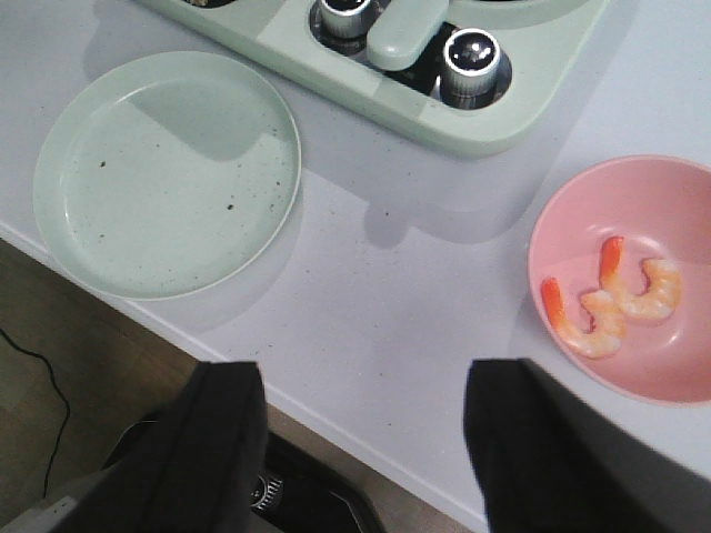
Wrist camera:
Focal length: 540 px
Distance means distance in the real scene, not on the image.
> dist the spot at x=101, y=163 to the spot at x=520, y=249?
298 millimeters
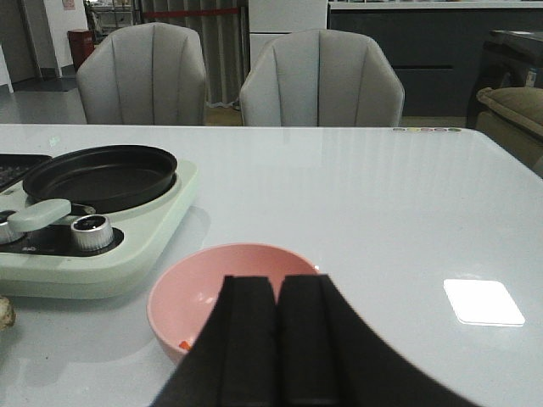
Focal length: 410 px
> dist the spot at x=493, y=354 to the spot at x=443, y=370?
48 millimeters
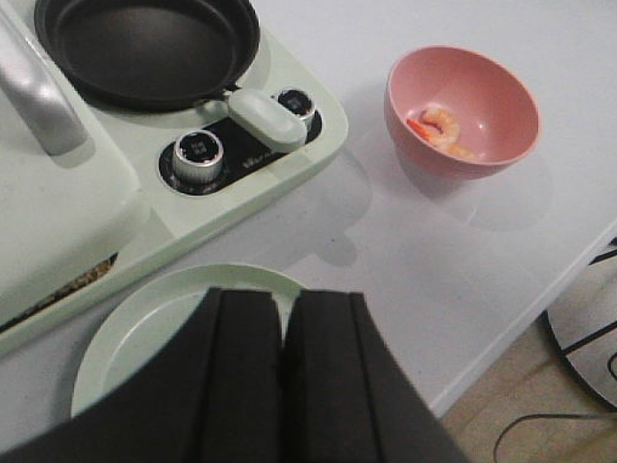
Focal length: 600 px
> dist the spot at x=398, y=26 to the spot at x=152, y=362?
599 millimeters
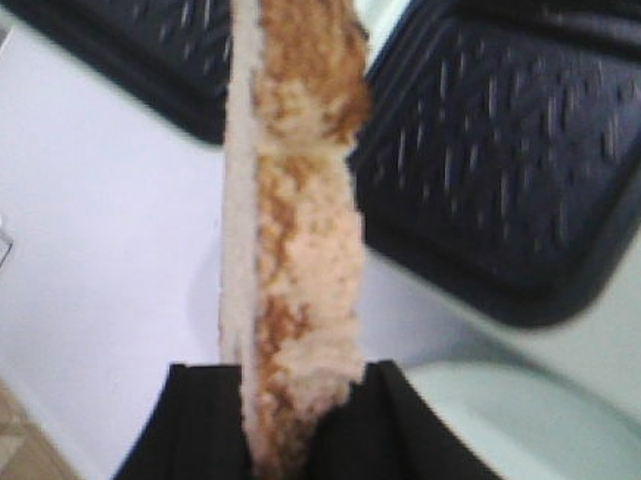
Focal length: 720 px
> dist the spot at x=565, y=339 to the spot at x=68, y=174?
380 millimeters
